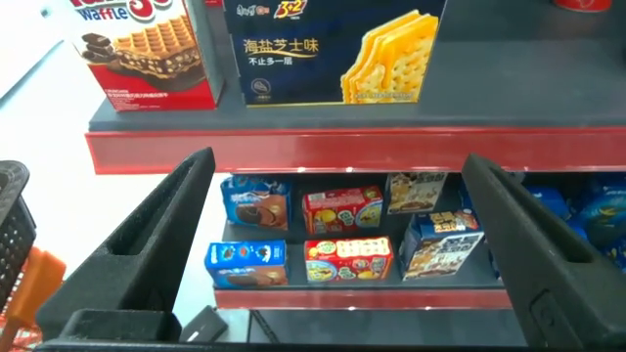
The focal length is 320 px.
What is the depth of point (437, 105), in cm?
26.5
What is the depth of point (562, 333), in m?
0.07
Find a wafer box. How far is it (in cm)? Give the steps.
Position in the image: (327, 52)
Edges: (235, 52), (429, 52)
Size in pixels = 429 − 235 = 194 px
Physical size ≈ 14.5 cm
Distance from the camera = focal length × physical size / size in pixels = 320 × 14.5 / 194 = 23.9 cm
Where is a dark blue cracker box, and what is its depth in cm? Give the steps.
Position in the image: (246, 264)
Edges: (205, 265), (286, 263)
Size in pixels = √((286 − 205)² + (265 − 263)²) = 81 px
Physical size ≈ 12.5 cm
Distance from the camera = focal length × physical size / size in pixels = 320 × 12.5 / 81 = 49.4 cm
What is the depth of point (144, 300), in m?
0.08
